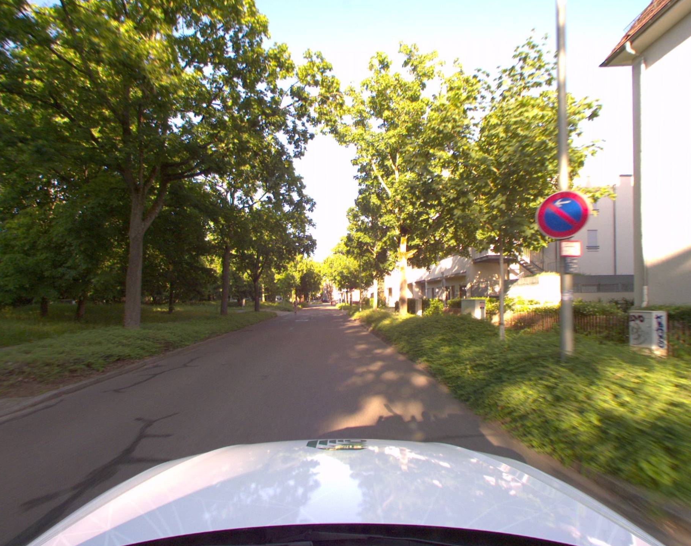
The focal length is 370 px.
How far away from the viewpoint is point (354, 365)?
27.1 feet

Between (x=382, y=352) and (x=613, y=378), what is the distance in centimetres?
694

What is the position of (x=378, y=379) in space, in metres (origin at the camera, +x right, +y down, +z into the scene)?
(0.63, 2.03, 6.97)

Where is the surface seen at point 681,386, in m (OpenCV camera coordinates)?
(3.50, 1.18, 3.91)

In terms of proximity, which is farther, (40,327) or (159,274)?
(159,274)

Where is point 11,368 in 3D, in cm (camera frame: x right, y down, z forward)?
(-612, 172, 638)

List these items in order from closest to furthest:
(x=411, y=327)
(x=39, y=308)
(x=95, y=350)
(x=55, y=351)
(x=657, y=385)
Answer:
(x=657, y=385), (x=55, y=351), (x=95, y=350), (x=411, y=327), (x=39, y=308)

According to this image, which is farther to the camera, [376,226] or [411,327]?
[376,226]

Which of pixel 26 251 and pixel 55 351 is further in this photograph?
pixel 26 251

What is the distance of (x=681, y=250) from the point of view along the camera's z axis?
12005 millimetres

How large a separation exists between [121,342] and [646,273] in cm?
1680

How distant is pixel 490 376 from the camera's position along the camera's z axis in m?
5.32

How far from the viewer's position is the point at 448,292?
3537 cm

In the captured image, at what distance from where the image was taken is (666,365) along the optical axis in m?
4.31

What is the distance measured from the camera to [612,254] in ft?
99.2

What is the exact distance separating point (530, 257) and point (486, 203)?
1989 centimetres

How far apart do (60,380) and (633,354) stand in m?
9.57

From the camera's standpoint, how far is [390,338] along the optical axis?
1327 cm

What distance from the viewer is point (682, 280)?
11.9 m

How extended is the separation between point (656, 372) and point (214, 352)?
10190mm

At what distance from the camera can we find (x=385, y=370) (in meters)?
7.77

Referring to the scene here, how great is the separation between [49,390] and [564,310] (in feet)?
44.5

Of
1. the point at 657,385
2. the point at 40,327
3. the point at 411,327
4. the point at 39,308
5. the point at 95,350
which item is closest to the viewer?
the point at 657,385
